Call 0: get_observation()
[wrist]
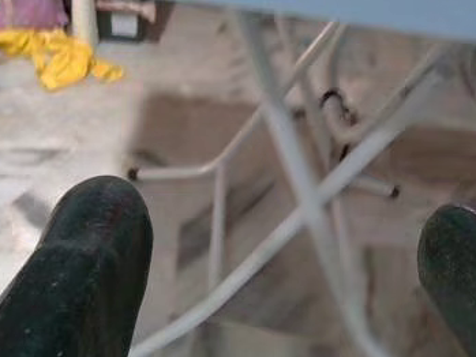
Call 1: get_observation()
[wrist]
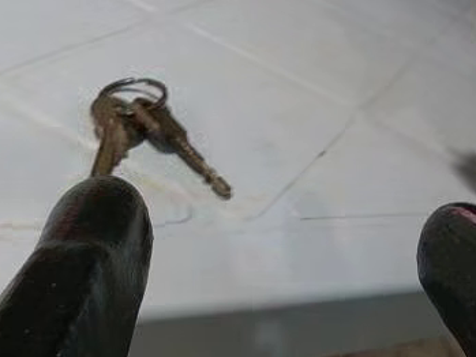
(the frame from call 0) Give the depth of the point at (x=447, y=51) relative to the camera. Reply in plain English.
The point at (x=447, y=51) sits about 57.0 centimetres away.
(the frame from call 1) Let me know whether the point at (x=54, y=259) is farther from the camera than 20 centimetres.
no
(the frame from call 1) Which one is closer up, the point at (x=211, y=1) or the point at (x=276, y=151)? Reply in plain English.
The point at (x=276, y=151).
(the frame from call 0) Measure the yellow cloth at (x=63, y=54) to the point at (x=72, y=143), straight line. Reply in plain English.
Roughly 36.7 centimetres in a straight line.
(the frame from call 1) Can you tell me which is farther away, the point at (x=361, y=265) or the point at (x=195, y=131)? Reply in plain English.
It would be the point at (x=195, y=131).
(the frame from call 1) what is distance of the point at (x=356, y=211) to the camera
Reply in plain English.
Maybe 21.1 centimetres.
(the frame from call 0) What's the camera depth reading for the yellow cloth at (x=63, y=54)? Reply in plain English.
I'd estimate 151.5 centimetres.
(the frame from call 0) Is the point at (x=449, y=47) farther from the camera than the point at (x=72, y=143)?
no
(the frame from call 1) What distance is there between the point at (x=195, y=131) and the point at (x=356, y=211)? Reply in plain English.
Around 7.0 centimetres.
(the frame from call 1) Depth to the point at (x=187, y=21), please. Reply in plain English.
28.9 centimetres from the camera.
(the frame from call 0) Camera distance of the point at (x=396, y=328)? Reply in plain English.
97.8 centimetres from the camera.
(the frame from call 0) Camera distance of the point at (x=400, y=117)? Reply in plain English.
The camera is 60.7 centimetres from the point at (x=400, y=117).
